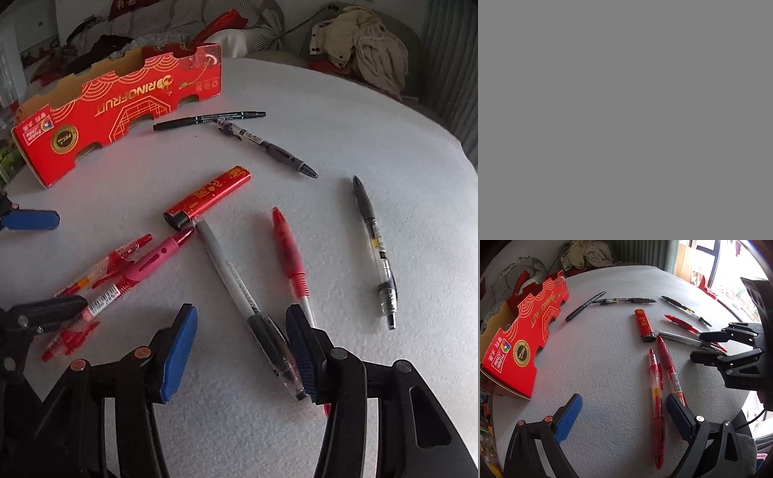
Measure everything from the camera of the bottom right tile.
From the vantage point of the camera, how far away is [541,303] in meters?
0.126

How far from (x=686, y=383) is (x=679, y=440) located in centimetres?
6.9

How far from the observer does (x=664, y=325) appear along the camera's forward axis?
0.581ft

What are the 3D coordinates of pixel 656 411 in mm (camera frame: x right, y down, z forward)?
(32, 46, 102)

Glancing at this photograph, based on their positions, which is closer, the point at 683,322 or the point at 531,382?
the point at 531,382

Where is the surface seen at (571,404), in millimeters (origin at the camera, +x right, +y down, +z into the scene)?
(-46, 35, 88)

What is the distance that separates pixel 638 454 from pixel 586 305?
26.4 centimetres

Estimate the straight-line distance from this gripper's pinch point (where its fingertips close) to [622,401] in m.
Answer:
0.017

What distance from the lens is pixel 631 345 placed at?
0.153 m

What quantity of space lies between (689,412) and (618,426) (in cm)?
6.8

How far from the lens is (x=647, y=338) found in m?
0.150

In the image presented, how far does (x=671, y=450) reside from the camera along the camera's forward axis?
84 mm

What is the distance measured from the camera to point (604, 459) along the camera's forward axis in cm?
8.0

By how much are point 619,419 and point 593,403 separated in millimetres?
32

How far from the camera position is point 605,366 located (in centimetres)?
13.5

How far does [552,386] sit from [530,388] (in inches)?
1.35

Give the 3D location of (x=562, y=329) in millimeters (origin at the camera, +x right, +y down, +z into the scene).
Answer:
(-109, -63, 174)

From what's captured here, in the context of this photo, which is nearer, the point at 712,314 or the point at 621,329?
the point at 621,329

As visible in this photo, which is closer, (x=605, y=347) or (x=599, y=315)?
(x=605, y=347)

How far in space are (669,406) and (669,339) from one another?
103 millimetres

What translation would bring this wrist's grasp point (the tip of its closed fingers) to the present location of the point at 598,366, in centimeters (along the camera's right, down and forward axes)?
(-3.0, -3.3, 0.5)

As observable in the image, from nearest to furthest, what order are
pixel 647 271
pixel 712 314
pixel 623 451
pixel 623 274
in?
pixel 623 451 < pixel 712 314 < pixel 623 274 < pixel 647 271

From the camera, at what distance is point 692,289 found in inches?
12.31

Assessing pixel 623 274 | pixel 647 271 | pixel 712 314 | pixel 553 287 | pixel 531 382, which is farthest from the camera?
pixel 647 271

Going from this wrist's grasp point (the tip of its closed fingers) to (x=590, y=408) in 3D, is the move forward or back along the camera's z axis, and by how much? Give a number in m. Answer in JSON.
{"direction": "back", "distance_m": 0.021}

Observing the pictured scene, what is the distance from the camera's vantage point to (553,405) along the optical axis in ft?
0.354

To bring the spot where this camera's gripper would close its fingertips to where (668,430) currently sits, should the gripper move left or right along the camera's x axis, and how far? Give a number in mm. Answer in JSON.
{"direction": "right", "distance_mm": 46}
